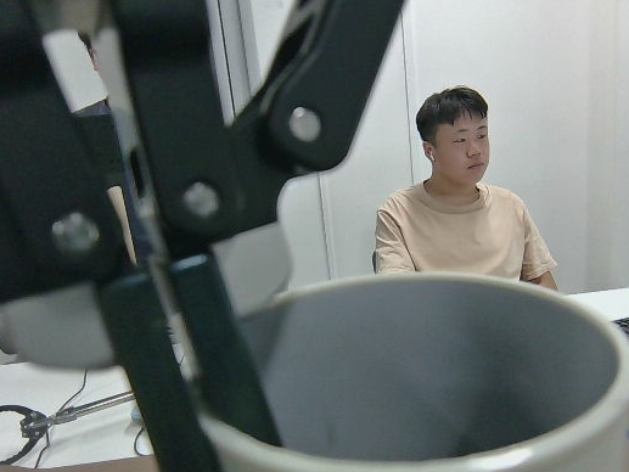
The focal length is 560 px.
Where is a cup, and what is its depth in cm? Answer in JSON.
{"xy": [450, 406], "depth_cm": 15.0}
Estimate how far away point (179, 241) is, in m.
0.082
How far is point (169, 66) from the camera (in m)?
0.073
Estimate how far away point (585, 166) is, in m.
2.607
